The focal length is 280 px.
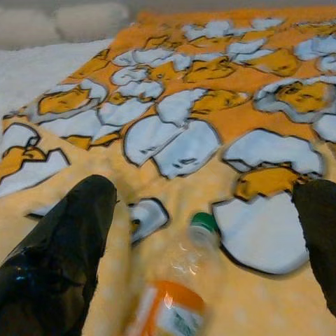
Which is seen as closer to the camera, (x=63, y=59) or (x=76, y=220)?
(x=76, y=220)

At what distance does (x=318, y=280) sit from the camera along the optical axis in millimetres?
85

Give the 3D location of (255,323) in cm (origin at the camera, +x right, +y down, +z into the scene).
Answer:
(6.7, 11.9, 21.6)

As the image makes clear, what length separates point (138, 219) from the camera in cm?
30.6

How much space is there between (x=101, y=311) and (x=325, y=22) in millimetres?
950

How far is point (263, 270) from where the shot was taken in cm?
24.7

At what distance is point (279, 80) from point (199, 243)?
0.42 metres

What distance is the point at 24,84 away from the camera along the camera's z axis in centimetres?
75.7

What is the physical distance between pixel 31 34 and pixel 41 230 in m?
1.19

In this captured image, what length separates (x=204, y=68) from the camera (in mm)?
655

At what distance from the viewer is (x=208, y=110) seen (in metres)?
0.49

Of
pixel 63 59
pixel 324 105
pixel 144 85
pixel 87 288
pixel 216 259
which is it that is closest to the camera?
pixel 87 288

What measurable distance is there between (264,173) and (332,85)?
28.4 cm

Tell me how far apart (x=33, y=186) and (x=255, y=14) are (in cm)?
92.1

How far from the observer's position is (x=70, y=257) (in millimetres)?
67

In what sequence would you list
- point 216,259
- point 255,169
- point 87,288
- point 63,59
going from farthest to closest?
point 63,59 → point 255,169 → point 216,259 → point 87,288

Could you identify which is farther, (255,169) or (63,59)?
(63,59)

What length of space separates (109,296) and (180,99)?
0.41 metres

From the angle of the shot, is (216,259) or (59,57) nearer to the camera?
(216,259)

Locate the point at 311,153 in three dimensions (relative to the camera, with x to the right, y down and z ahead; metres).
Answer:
(0.189, -0.020, 0.364)

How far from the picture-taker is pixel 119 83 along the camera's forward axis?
0.65m

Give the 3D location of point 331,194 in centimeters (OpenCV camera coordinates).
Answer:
(4.9, 0.8, 8.2)

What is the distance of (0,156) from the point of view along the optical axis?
485 millimetres
